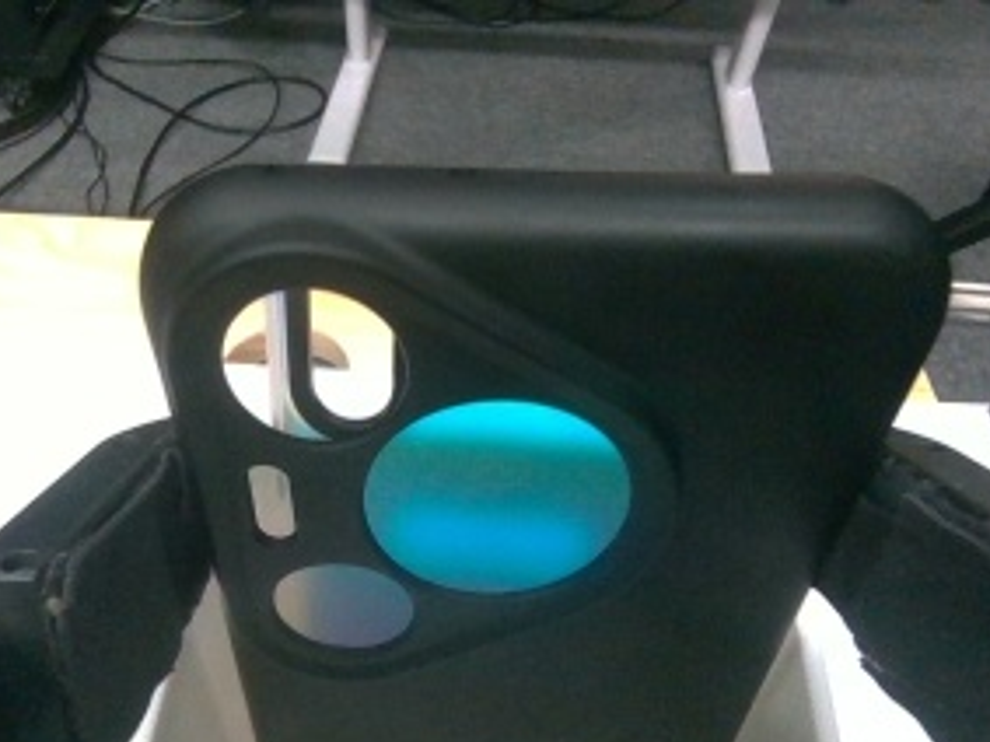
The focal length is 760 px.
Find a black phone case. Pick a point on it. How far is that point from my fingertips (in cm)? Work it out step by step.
Where the fingertips would meet: pixel (492, 463), depth ~ 11.2 cm
Black phone case: pixel (568, 526), depth ~ 8.2 cm
Ahead = object depth - fingertip depth = 8.2 - 11.2 = -3.0 cm
Right of the fingertips ~ 0.6 cm
Down from the fingertips ~ 0.5 cm
Straight-line distance = sqrt(ahead**2 + right**2 + down**2) = sqrt((-3.0)**2 + 0.6**2 + 0.5**2) = 3.1 cm
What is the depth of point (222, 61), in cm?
159.0
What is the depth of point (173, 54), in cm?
160.4
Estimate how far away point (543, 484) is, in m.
0.079
